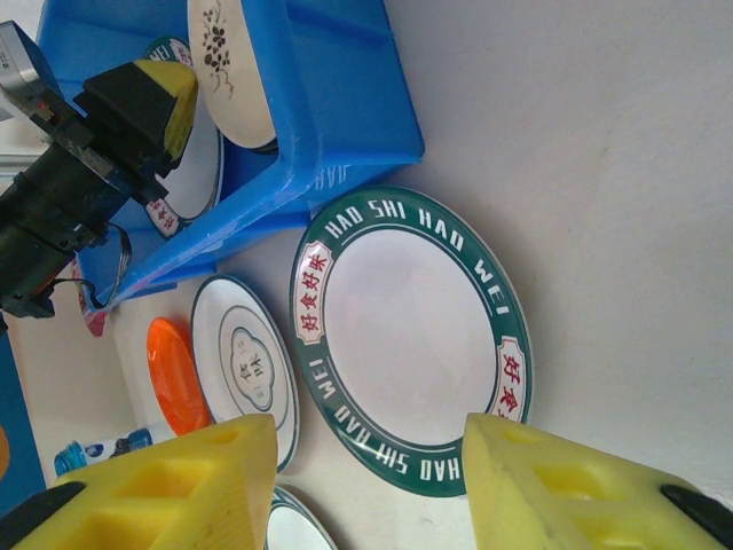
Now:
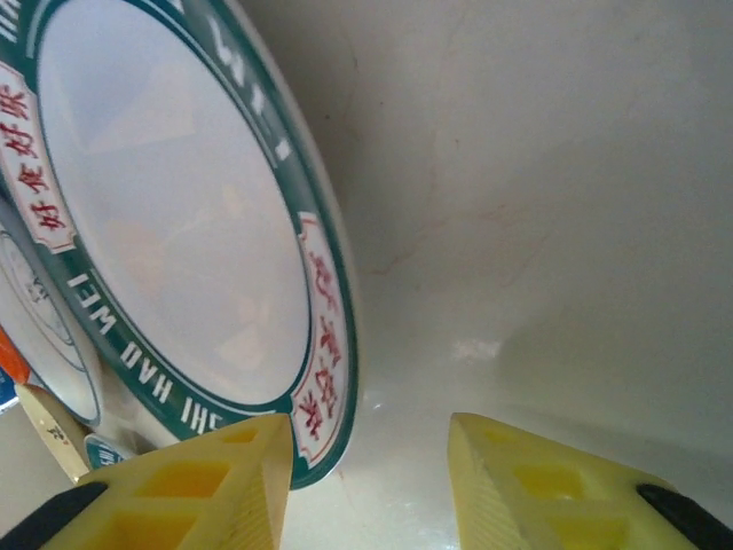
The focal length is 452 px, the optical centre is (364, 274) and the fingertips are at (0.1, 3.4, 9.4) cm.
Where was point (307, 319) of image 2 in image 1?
[490, 389]
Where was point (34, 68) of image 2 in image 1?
[341, 250]
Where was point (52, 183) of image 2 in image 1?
[319, 305]
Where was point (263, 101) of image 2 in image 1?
[498, 291]
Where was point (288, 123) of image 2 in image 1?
[510, 301]
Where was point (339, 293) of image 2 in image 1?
[523, 372]
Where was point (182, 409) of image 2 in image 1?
[377, 451]
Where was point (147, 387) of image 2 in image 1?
[351, 436]
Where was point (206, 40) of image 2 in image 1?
[471, 264]
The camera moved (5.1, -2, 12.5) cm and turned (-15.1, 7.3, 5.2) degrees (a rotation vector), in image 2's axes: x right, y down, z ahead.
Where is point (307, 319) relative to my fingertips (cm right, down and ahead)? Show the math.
In image 1: (490, 389)
Lens distortion: small
Without the rotation = (490, 389) rotated by (15.1, -7.3, -5.2) degrees = (431, 257)
Parallax in x = 431 - 307 = 124 px
Pixels from centre = 431 - 364 = 67 px
Depth = (focal length * move right - pixels from centre * move ahead) / parallax = (452 * 5.1 - 67 * 12.5) / 124 = (2305.2 - 837.5) / 124 = 1467.7 / 124 = 11.8 cm
Right of the camera = (x - centre x) * depth / focal length = (307 - 364) * 11.8 / 452 = -1.5 cm
Down from the camera = (y - centre y) * depth / focal length = (319 - 274) * 11.8 / 452 = 1.2 cm
From the fingertips = (right, down, depth) - fingertips = (-1.5, 1.2, 11.8) - (0.1, 3.4, 9.4) = (-1.6, -2.2, 2.4) cm
Between the fingers? no
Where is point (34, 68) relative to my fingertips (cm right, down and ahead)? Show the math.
In image 1: (341, 250)
Lens distortion: small
Without the rotation = (341, 250) rotated by (15.1, -7.3, -5.2) degrees = (272, 130)
Parallax in x = 272 - 34 = 238 px
Pixels from centre = 272 - 364 = -92 px
Depth = (focal length * move right - pixels from centre * move ahead) / parallax = (452 * 5.1 - (-92) * 12.5) / 238 = (2305.2 - (-1150)) / 238 = 3455.2 / 238 = 14.5 cm
Right of the camera = (x - centre x) * depth / focal length = (34 - 364) * 14.5 / 452 = -10.6 cm
Down from the camera = (y - centre y) * depth / focal length = (68 - 274) * 14.5 / 452 = -6.6 cm
From the fingertips = (right, down, depth) - fingertips = (-10.6, -6.6, 14.5) - (0.1, 3.4, 9.4) = (-10.7, -10.0, 5.1) cm
Between the fingers? no
